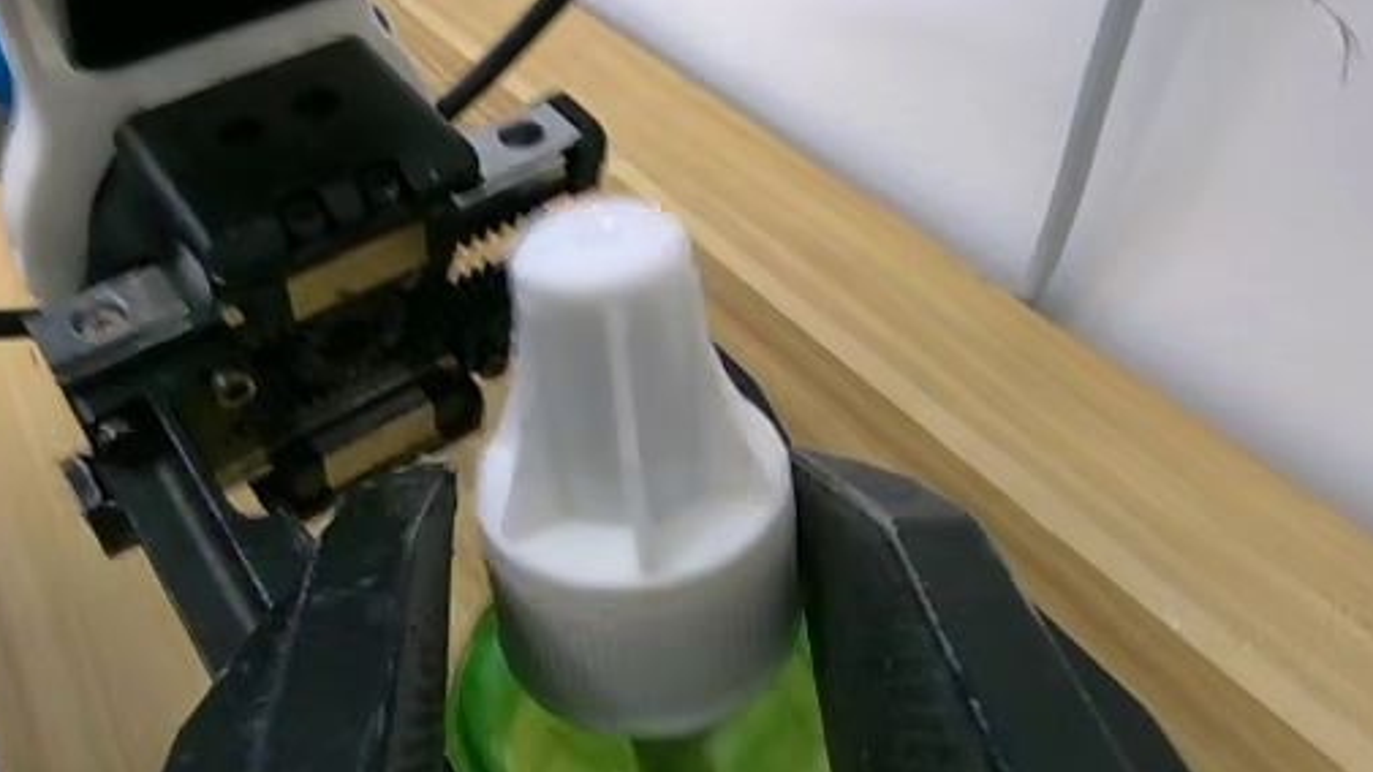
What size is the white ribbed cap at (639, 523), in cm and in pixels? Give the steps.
True size ≈ 4.4 cm
Edge pixels: (586, 206), (674, 732)
Size in the image = √((674 − 586)² + (732 − 206)²) = 533 px
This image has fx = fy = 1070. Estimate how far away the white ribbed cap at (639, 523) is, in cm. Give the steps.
Depth = focal length × true size ÷ size in the image = 1070 × 4.4 ÷ 533 = 8.8 cm
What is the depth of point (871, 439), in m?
0.271
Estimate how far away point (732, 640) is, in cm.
8.6
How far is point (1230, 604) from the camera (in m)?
0.229
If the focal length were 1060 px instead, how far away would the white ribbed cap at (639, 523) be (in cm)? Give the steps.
Depth = focal length × true size ÷ size in the image = 1060 × 4.4 ÷ 533 = 8.8 cm
